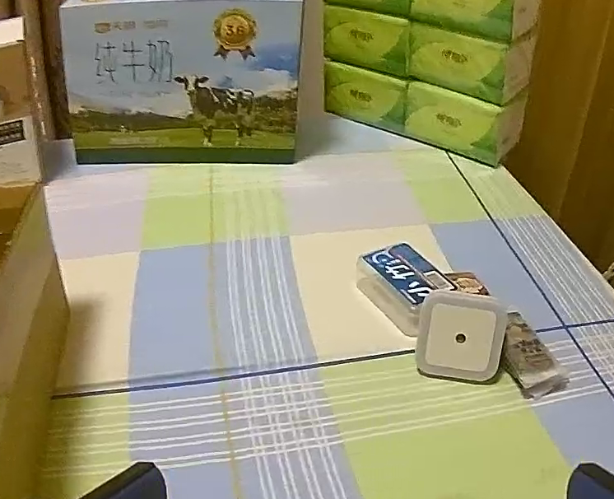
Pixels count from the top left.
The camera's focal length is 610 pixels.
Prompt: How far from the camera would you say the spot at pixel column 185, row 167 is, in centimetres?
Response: ~72.2 centimetres.

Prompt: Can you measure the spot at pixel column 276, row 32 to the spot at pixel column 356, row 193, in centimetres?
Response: ~20.0 centimetres.

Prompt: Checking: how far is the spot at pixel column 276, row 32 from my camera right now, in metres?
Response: ~0.643 metres.

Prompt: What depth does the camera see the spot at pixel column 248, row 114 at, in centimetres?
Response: ~69.6 centimetres.

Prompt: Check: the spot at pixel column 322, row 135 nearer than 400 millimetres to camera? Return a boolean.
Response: False

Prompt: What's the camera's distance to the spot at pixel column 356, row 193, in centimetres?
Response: ~68.1 centimetres.

